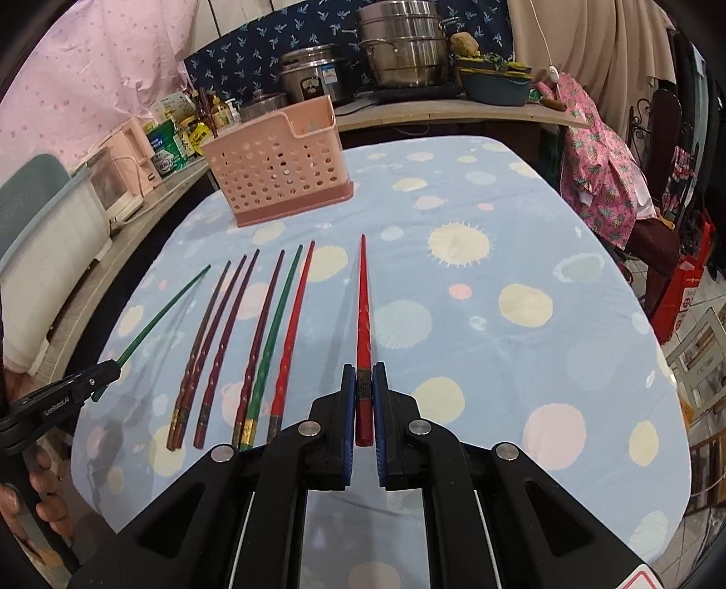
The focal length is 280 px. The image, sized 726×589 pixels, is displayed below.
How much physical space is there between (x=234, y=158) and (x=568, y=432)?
0.44 meters

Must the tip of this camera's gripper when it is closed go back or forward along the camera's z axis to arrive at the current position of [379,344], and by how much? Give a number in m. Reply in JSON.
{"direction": "forward", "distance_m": 0.079}

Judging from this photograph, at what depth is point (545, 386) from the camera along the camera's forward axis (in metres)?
0.15

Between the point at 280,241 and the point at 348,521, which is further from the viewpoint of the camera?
the point at 280,241

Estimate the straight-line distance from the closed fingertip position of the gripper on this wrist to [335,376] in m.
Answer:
0.07

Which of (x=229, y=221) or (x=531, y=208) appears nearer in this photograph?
(x=531, y=208)

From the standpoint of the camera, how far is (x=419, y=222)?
0.968ft

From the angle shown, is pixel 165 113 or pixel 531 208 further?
pixel 165 113

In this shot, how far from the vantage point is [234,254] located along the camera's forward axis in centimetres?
33.9

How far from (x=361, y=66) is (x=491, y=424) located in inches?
51.58

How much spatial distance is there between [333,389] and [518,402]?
0.418ft

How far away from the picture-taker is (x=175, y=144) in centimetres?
67.0

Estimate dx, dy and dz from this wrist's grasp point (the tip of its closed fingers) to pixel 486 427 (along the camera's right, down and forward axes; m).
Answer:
(0.074, 0.039, 0.021)

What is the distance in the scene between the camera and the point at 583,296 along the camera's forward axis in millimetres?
188

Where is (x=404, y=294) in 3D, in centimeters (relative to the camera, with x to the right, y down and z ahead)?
(3.3, -0.8, 23.5)

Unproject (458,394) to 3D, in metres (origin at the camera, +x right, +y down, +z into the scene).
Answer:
(0.061, 0.059, 0.169)

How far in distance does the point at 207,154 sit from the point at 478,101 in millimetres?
756

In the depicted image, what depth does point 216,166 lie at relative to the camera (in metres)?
0.32

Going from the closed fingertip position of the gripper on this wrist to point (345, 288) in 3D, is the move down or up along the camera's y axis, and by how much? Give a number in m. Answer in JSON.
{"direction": "up", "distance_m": 0.051}

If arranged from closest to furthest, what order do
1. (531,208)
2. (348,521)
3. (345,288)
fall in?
(348,521), (345,288), (531,208)

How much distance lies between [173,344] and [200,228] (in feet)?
0.88

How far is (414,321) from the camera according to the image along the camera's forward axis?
8.45 inches

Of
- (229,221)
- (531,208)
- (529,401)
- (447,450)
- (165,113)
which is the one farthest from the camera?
(165,113)

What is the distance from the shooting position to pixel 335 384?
0.19m

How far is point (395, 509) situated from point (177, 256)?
1.530ft

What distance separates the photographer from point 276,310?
0.818 ft

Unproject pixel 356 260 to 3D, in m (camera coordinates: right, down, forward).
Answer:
(-0.008, -0.044, 0.276)
